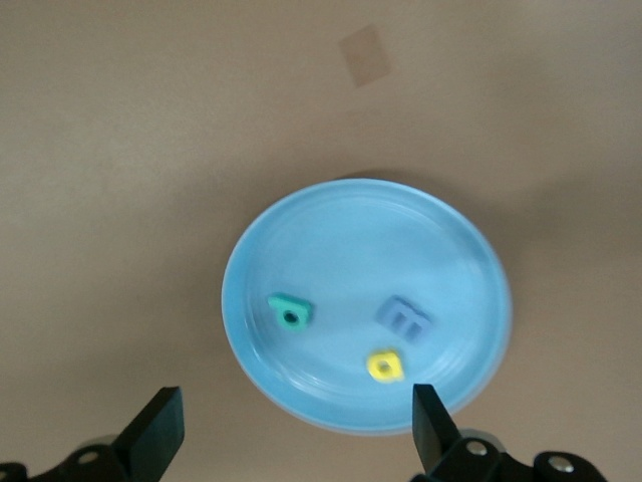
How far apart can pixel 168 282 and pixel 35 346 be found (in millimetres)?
157

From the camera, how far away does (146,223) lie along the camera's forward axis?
0.967 feet

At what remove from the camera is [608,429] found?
0.984 feet

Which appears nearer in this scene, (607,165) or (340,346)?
(607,165)

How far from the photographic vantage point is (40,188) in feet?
0.973

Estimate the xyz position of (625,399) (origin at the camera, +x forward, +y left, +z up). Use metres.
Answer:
(0.289, -0.226, -0.115)

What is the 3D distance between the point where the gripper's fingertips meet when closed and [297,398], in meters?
0.158

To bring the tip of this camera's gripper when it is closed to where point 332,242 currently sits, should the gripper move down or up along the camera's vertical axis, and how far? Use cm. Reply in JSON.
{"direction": "up", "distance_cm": 6.4}

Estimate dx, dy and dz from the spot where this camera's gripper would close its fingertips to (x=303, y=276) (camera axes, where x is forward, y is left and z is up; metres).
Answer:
(0.123, 0.005, 0.039)

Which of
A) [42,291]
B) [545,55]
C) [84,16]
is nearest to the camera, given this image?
[545,55]

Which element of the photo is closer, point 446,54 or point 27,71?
point 446,54

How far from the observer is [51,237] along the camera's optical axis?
1.018ft

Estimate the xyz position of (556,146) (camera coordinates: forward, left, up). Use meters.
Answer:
(0.239, -0.144, 0.062)

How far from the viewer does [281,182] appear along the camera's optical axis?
27.0 cm

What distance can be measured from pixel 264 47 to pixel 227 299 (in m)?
0.170

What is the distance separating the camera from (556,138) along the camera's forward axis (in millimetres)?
238

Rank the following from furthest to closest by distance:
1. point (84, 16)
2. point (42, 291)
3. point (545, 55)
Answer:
point (42, 291), point (84, 16), point (545, 55)

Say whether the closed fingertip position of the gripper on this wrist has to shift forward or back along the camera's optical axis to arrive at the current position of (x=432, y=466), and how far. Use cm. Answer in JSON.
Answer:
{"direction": "back", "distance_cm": 4.7}

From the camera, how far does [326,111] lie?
0.822 feet

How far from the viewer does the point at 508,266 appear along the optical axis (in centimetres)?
26.8

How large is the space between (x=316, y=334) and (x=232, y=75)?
194mm

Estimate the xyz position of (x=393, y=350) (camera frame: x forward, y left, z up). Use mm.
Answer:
(296, -53, -80)

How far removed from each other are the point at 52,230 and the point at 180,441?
24.4 cm

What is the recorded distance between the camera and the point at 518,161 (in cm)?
24.5

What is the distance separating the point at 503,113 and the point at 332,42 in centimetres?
11.3

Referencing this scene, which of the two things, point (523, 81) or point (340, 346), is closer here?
point (523, 81)

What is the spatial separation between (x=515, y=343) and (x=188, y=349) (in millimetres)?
261
